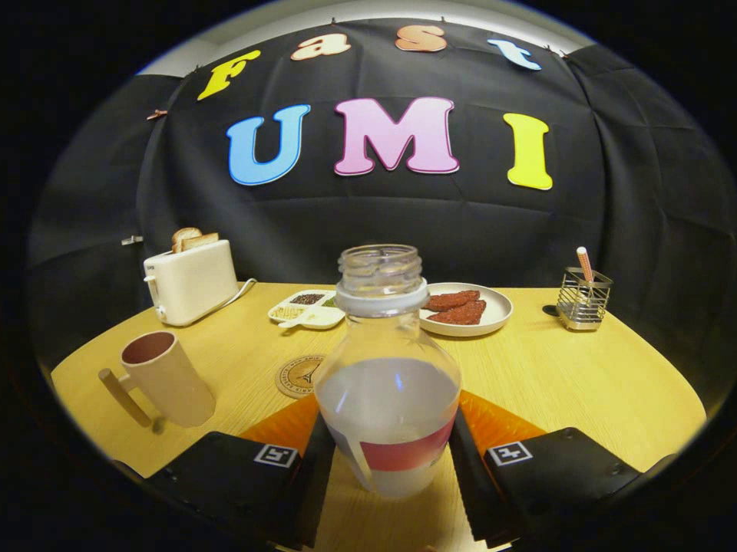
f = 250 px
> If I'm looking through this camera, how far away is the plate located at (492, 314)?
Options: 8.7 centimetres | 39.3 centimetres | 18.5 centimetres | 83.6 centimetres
39.3 centimetres
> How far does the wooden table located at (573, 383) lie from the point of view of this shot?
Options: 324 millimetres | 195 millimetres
195 millimetres
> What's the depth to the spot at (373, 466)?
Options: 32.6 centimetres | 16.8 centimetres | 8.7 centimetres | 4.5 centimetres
8.7 centimetres
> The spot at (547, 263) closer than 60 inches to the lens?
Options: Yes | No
Yes
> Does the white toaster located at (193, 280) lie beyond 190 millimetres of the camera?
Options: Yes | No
Yes
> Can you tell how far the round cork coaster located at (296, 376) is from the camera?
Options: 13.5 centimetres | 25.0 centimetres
25.0 centimetres
